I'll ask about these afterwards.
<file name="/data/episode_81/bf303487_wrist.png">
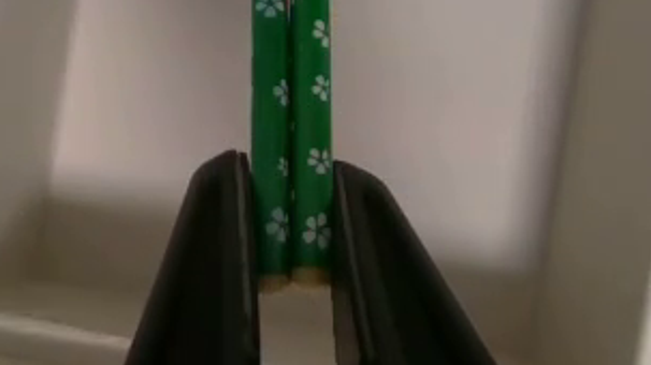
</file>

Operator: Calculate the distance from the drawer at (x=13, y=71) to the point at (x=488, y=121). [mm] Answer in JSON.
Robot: {"result_mm": 294}
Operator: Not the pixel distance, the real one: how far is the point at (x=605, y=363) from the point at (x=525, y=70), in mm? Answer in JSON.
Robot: {"result_mm": 197}
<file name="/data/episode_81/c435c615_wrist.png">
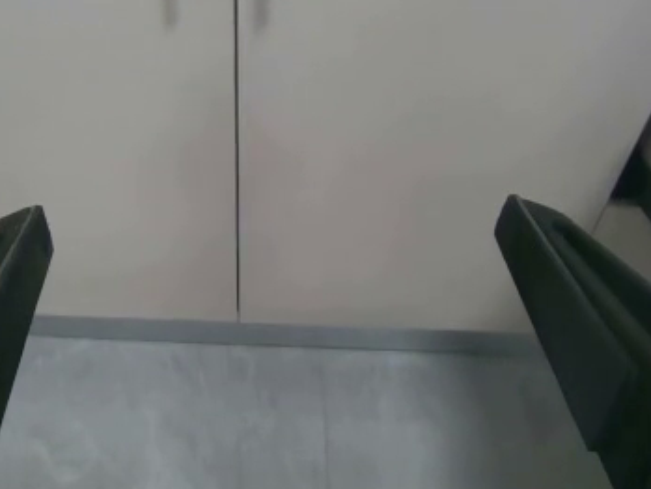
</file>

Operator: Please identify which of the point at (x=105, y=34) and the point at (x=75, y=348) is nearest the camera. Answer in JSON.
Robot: {"result": "point at (x=105, y=34)"}
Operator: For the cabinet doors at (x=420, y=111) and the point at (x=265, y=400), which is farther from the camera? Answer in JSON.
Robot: {"result": "point at (x=265, y=400)"}
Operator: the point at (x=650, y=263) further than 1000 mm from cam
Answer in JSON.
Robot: {"result": false}
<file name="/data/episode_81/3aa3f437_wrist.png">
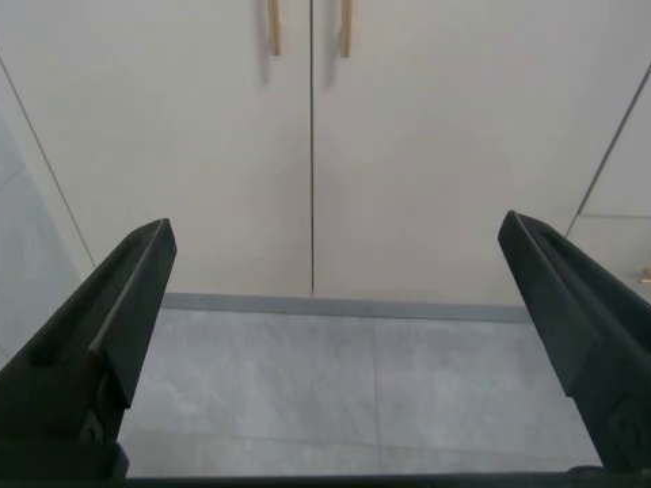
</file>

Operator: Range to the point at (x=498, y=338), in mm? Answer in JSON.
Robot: {"result_mm": 893}
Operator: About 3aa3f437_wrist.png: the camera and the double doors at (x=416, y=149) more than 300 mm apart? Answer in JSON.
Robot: {"result": true}
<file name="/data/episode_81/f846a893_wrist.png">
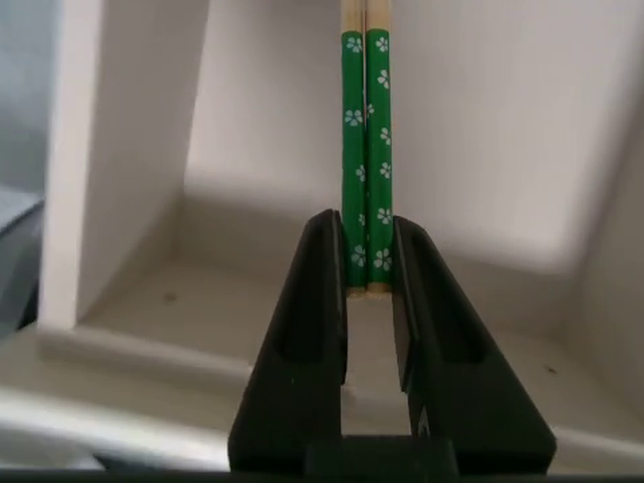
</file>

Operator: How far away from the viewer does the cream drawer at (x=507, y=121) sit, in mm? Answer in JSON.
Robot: {"result_mm": 328}
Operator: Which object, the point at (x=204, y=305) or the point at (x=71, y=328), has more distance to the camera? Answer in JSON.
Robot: {"result": "point at (x=204, y=305)"}
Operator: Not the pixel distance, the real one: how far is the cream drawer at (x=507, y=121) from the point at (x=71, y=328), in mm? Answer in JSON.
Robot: {"result_mm": 317}
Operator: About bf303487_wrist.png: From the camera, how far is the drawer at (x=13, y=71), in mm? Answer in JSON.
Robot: {"result_mm": 387}
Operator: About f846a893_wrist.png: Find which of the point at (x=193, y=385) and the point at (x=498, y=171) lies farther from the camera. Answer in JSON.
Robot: {"result": "point at (x=498, y=171)"}
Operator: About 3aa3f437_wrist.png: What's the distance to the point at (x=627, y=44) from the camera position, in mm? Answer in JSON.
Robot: {"result_mm": 514}
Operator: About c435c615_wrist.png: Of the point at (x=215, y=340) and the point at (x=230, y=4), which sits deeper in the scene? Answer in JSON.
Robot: {"result": "point at (x=215, y=340)"}
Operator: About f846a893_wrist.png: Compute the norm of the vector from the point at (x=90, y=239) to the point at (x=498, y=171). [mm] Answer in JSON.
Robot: {"result_mm": 284}
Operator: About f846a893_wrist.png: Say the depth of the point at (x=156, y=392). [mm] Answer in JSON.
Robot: {"result_mm": 215}
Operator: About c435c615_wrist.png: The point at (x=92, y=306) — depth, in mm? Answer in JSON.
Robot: {"result_mm": 774}
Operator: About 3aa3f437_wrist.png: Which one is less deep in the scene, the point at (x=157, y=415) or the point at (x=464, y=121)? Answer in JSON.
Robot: {"result": "point at (x=464, y=121)"}
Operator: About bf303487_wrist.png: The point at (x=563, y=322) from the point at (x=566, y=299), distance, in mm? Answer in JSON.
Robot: {"result_mm": 13}
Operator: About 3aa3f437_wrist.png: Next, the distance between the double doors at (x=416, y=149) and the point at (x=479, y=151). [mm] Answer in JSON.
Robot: {"result_mm": 85}
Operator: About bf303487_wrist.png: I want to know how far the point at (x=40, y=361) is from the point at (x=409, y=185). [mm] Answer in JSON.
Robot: {"result_mm": 254}
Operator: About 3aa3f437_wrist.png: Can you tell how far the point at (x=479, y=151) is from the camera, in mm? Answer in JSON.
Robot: {"result_mm": 612}
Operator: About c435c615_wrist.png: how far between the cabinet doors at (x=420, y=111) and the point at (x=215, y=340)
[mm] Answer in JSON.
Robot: {"result_mm": 476}
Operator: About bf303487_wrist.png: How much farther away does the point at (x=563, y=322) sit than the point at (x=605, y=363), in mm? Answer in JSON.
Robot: {"result_mm": 58}
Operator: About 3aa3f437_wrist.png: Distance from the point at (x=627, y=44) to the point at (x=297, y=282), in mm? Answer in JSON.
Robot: {"result_mm": 574}
